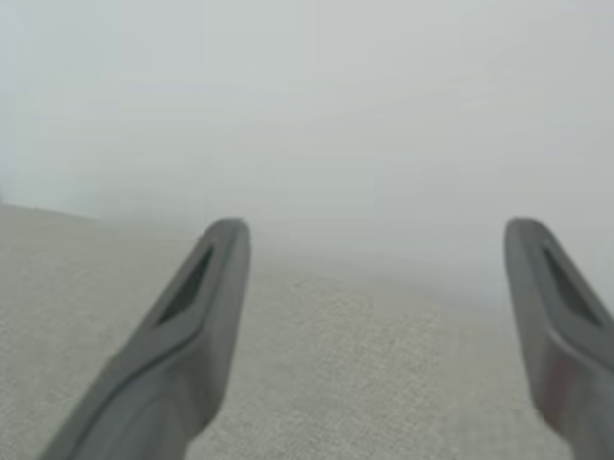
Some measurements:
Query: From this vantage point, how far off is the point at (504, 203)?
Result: around 58.0 centimeters
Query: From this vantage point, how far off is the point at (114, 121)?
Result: around 83.2 centimeters
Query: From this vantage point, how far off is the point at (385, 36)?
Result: around 57.5 centimeters
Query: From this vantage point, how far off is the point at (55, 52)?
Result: around 83.6 centimeters
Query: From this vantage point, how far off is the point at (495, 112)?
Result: around 54.9 centimeters
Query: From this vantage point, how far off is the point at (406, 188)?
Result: around 63.3 centimeters
